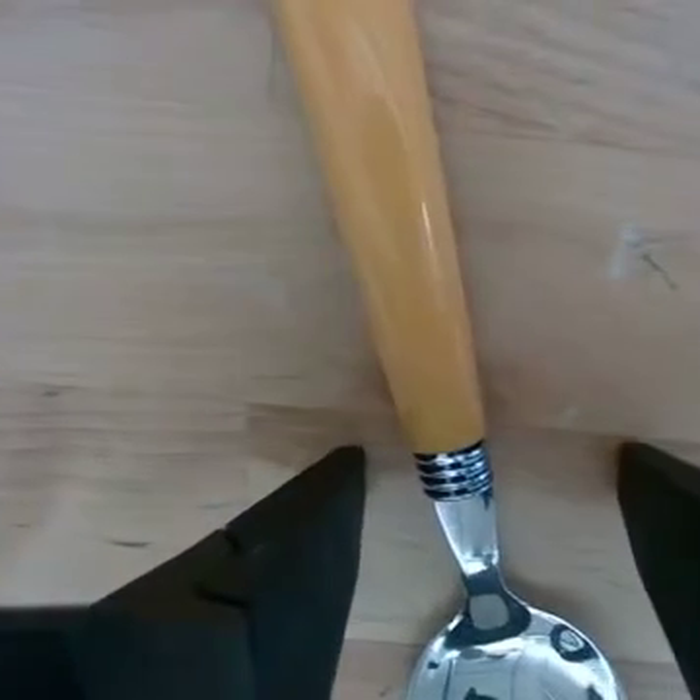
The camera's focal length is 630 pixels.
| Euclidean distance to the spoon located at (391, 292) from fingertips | 3.8 centimetres |
